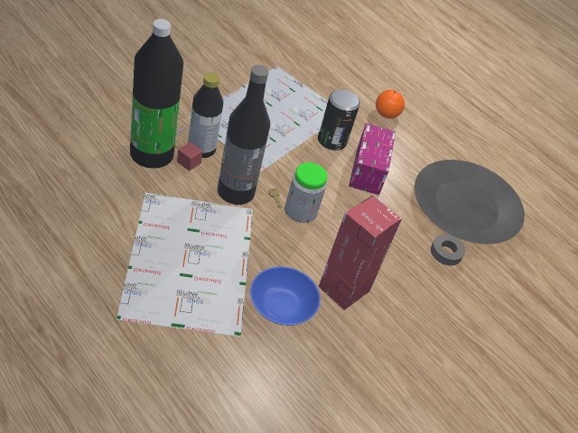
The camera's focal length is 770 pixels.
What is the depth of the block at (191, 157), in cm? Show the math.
Real size ≈ 5.0 cm
Edges: (180, 149), (199, 163)
Size in the image = √((199 - 180)² + (163 - 149)²) = 24 px
Depth = focal length · real size / size in the image = 770 · 5.0 / 24 = 160.4 cm
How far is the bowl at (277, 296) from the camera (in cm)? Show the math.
Real size ≈ 12.4 cm
Edges: (250, 296), (320, 296)
Size in the image = 320 - 250 = 70 px
Depth = focal length · real size / size in the image = 770 · 12.4 / 70 = 136.4 cm
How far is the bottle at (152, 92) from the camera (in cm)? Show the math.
Real size ≈ 8.5 cm
Edges: (133, 92), (180, 94)
Size in the image = √((180 - 133)² + (94 - 92)²) = 47 px
Depth = focal length · real size / size in the image = 770 · 8.5 / 47 = 139.3 cm
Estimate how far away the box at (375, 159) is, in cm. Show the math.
Real size ≈ 7.0 cm
Edges: (356, 155), (389, 163)
Size in the image = √((389 - 356)² + (163 - 155)²) = 34 px
Depth = focal length · real size / size in the image = 770 · 7.0 / 34 = 158.5 cm
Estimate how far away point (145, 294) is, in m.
1.33
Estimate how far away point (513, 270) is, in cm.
153.5
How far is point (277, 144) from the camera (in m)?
1.65
